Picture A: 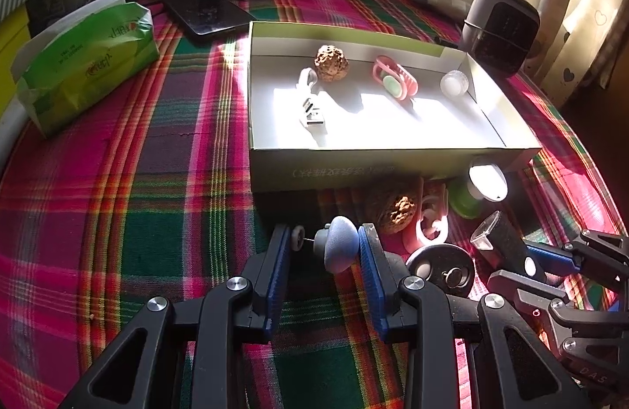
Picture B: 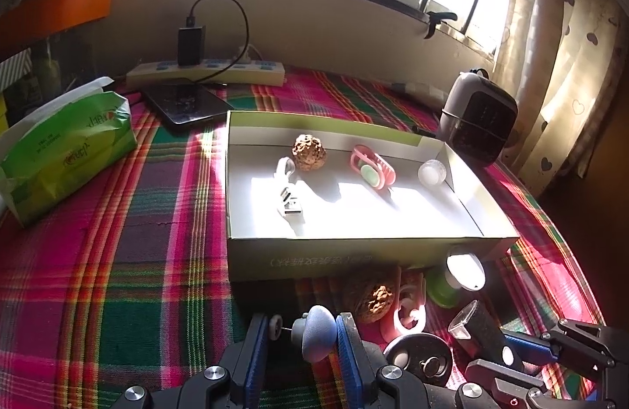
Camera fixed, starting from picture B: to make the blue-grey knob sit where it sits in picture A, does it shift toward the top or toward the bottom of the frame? toward the top
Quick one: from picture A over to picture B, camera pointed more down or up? up
